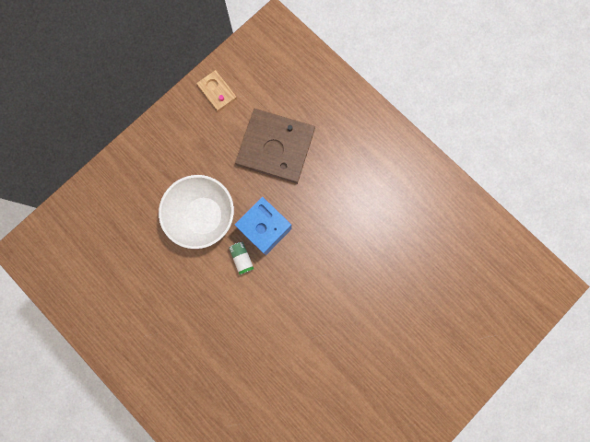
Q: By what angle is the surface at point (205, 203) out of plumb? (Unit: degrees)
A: 90 degrees
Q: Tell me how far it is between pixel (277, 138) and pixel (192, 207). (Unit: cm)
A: 19.0 cm
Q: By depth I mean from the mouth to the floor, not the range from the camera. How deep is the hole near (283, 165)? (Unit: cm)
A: 0.9 cm
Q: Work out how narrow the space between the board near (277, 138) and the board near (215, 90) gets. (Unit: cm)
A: 4.0 cm
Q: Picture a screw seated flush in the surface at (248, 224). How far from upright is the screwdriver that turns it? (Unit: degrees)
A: 0 degrees
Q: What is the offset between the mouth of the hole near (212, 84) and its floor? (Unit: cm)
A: 0.7 cm
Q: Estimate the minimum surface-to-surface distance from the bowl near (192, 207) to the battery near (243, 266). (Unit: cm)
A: 2.2 cm
